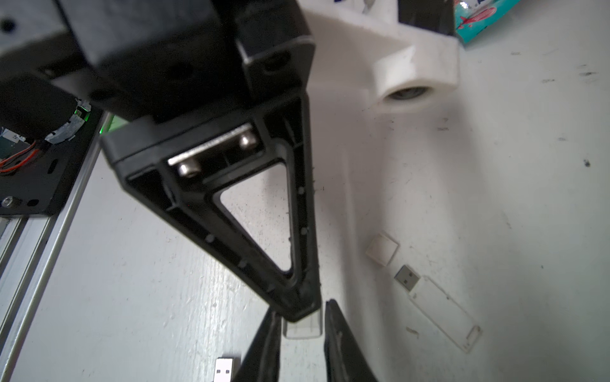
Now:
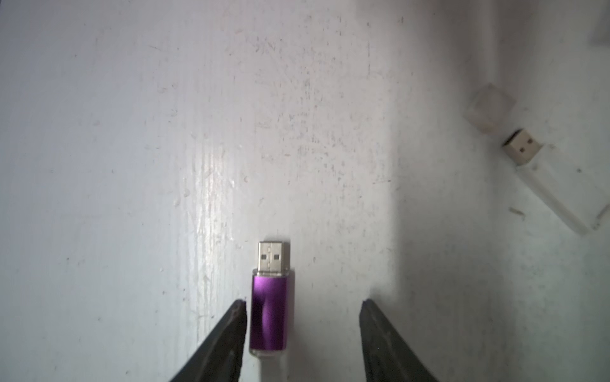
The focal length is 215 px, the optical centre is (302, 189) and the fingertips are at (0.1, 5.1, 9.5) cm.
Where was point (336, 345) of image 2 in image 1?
out of view
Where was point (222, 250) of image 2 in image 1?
[192, 363]
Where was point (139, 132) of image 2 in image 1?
[149, 270]
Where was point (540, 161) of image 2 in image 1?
[418, 290]
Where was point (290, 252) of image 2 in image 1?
[239, 366]
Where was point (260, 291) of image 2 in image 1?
out of view
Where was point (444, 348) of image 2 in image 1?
out of view
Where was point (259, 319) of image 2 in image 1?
out of view
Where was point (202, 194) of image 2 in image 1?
[184, 316]
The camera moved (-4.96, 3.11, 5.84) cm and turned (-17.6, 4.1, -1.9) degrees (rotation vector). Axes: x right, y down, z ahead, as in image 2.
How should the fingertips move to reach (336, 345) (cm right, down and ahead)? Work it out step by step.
Match in image 1: out of view, so can't triangulate
Depth ≈ 10.5 cm
Right of the camera ≈ 1.6 cm
Down from the camera ≈ 7.2 cm
Offset = (right, down, depth) - fingertips = (1.6, 7.2, 10.5) - (0.1, 5.1, 9.5) = (1.5, 2.1, 1.0) cm
Is that point where the fingertips would close? no
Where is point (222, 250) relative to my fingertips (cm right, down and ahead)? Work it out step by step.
Match in image 1: (192, 363)
Lens distortion: small, but non-square pixels can throw off triangulation
Depth ≈ 10.9 cm
Right of the camera ≈ -4.1 cm
Down from the camera ≈ 2.9 cm
Offset = (right, down, depth) - fingertips = (-4.1, 2.9, 10.9) - (0.1, 5.1, 9.5) = (-4.2, -2.2, 1.4) cm
Is that point where the fingertips would close? no
